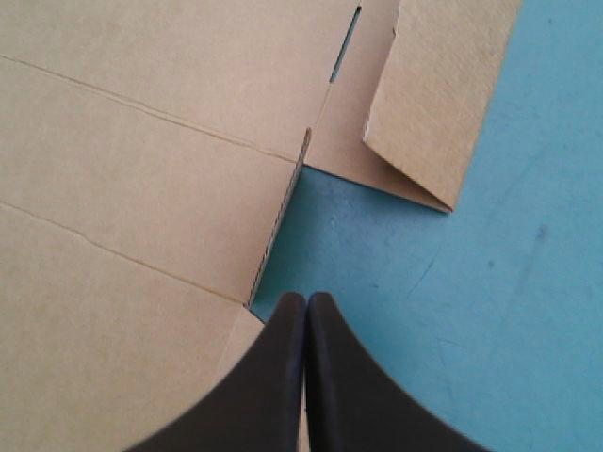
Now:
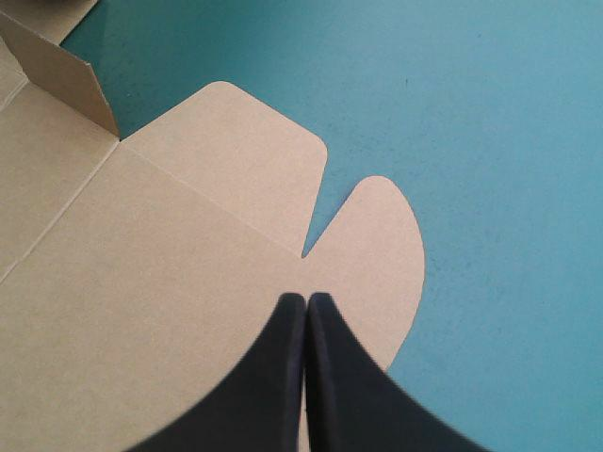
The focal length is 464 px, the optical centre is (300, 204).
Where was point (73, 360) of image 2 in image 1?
[159, 394]
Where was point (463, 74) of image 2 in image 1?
out of view
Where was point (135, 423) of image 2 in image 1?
out of view
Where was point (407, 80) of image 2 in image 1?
[554, 22]
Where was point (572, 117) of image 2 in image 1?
out of view
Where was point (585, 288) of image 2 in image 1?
out of view
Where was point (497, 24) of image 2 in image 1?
out of view
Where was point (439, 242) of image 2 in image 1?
out of view
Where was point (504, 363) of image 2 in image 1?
out of view
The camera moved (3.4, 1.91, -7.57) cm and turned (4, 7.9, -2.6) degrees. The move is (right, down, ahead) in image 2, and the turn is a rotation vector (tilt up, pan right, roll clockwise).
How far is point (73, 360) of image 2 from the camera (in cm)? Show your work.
In image 1: (159, 394)
Lens distortion: small
Without the rotation = (159, 394) rotated by (-4, -7.9, 2.6) degrees = (69, 436)
Shift in y = 436 − 360 = 76 px
Pixels from centre = 436 − 204 = 232 px
Depth = (focal length × move down − pixels from centre × move ahead) / shift = (464 × 1.91 − 232 × (-7.57)) / 76 = (886.24 − (-1756.24)) / 76 = 2642.48 / 76 = 34.8 cm
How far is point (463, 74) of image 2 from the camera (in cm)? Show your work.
In image 1: out of view, so can't triangulate
Depth by eye ≈ 43.0 cm
